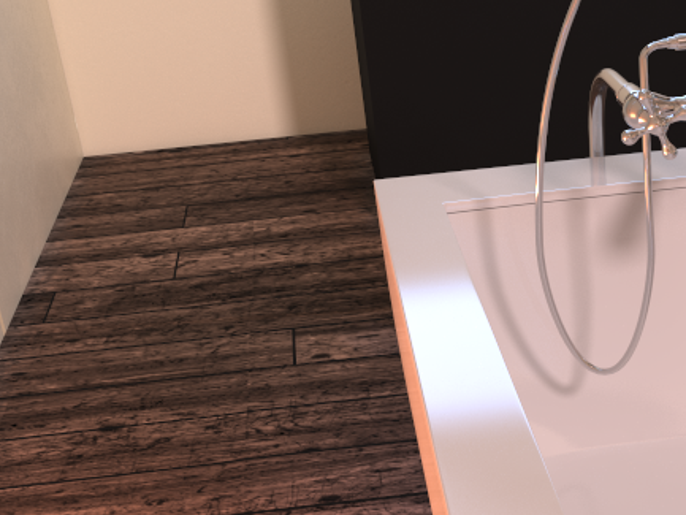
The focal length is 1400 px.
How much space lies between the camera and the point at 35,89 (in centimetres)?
429

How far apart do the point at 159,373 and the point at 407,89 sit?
3.53ft

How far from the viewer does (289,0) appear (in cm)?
474

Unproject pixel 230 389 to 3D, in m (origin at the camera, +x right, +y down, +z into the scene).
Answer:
(-0.24, 0.28, 3.02)

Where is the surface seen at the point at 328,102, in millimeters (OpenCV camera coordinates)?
(-44, -527, 4877)

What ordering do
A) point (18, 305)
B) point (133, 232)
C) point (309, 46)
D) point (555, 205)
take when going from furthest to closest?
1. point (309, 46)
2. point (133, 232)
3. point (18, 305)
4. point (555, 205)

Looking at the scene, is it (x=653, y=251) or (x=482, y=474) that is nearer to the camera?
(x=482, y=474)

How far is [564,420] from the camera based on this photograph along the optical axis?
6.53 feet

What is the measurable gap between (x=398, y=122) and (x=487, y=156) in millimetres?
259

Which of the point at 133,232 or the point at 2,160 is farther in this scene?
the point at 133,232

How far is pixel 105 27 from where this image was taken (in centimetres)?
475

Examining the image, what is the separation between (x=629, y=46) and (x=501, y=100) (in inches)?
14.4

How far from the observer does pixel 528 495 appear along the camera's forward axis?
1175mm

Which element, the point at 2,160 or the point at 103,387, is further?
the point at 2,160

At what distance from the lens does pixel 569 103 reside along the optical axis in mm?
3753

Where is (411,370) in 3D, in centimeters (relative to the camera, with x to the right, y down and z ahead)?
(8, 13, 158)

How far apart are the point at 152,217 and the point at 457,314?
2.73 m

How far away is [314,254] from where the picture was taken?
3761 mm

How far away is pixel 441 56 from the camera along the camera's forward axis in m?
3.69

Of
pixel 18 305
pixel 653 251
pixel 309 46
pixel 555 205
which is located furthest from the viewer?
pixel 309 46

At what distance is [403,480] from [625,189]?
847 mm

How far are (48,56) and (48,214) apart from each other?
0.65m

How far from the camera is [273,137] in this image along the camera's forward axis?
4.92m
